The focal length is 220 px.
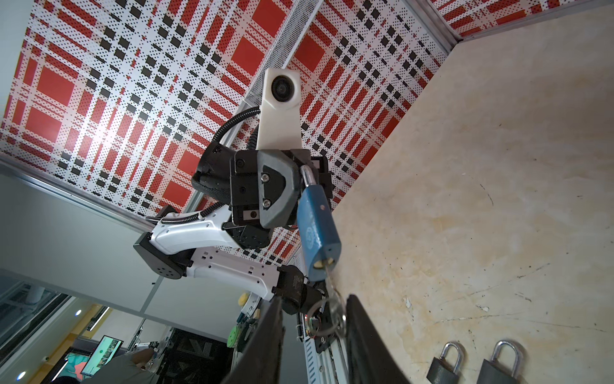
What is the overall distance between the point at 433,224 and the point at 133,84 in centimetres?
82.8

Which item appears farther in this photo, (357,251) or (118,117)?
(118,117)

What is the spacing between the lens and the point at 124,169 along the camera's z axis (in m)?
0.675

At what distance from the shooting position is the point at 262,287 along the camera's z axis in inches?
19.11

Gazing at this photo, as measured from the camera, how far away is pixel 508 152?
0.359 metres

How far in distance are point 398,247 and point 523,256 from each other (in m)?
0.200

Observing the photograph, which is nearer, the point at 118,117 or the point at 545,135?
the point at 545,135

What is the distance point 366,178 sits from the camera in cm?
69.0

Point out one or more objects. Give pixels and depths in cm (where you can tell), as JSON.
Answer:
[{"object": "wire ring", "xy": [327, 315]}, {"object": "key", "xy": [328, 274]}, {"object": "padlock", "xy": [317, 226], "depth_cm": 10.3}]

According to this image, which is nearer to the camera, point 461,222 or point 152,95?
point 461,222

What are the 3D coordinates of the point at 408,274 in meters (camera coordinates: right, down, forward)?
(0.183, 0.153, 0.407)

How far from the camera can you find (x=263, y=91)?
0.201 meters

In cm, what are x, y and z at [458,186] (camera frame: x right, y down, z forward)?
(27.9, -0.2, 40.8)

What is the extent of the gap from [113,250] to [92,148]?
342 mm

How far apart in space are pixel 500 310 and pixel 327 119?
1.980ft

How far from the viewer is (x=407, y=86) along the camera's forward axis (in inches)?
28.39

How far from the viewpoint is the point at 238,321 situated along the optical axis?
91.4cm

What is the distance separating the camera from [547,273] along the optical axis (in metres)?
0.254
